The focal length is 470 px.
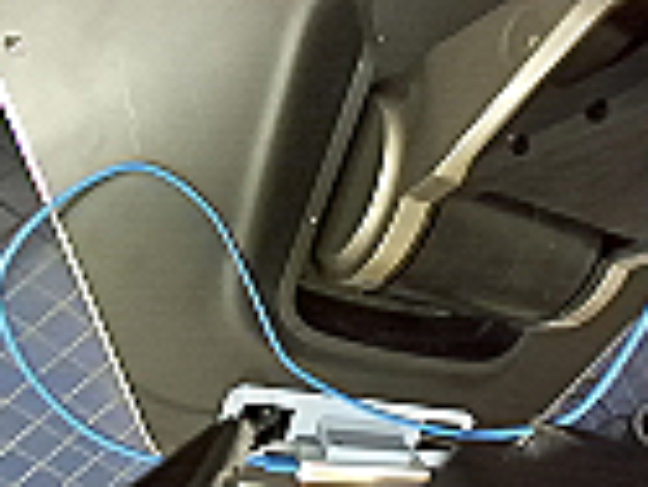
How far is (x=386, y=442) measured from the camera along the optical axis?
355 millimetres

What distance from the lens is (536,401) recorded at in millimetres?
432

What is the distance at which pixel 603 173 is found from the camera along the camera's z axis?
0.651ft

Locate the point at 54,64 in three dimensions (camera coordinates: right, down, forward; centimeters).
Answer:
(-14.6, -9.7, 24.8)

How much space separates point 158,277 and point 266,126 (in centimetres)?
11.7

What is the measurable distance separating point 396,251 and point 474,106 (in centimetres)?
8.1

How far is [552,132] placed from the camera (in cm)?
18.2

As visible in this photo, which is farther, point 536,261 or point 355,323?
point 355,323

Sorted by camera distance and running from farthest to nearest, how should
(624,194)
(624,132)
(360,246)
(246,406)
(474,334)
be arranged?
(474,334), (246,406), (360,246), (624,194), (624,132)

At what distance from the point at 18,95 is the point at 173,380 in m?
0.193

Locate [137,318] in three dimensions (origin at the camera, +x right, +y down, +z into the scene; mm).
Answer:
(-119, 48, 289)

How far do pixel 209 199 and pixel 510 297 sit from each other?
0.194 metres

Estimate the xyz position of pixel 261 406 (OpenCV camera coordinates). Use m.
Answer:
(-0.045, 0.118, 0.331)

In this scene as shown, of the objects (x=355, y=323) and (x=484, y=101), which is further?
(x=355, y=323)

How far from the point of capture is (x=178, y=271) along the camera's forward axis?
0.291 meters

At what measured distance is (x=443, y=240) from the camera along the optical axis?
0.810 ft

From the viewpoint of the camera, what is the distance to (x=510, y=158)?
19.5 cm

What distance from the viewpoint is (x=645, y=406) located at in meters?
1.064

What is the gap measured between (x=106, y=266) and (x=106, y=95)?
0.099 m

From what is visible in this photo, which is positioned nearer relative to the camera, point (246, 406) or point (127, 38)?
point (127, 38)

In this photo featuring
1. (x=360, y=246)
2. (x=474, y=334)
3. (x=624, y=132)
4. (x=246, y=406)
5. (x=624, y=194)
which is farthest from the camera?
(x=474, y=334)

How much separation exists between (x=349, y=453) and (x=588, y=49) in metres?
0.283

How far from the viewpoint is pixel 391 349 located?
0.333m
